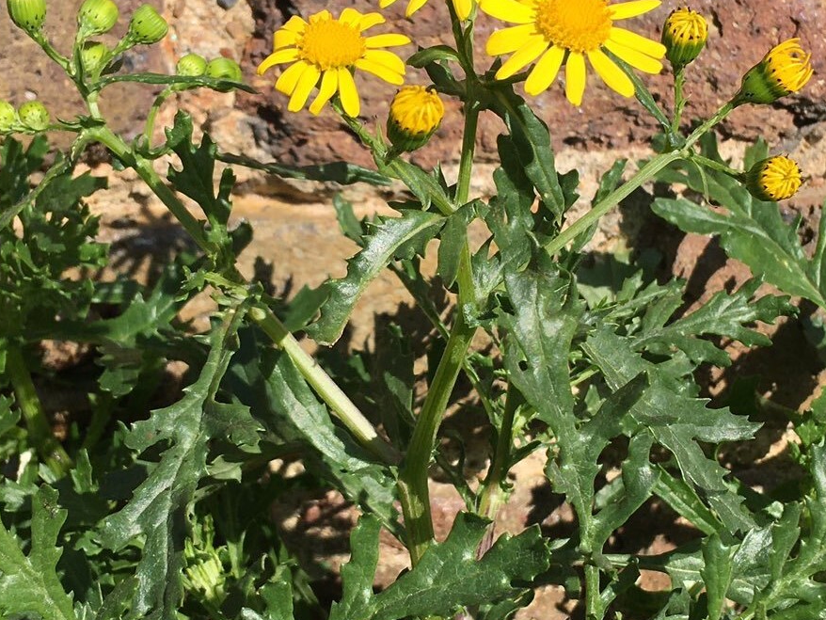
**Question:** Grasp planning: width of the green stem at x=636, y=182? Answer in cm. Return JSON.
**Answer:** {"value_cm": 0.2}

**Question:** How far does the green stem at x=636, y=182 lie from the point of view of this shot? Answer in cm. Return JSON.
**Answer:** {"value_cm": 35.0}

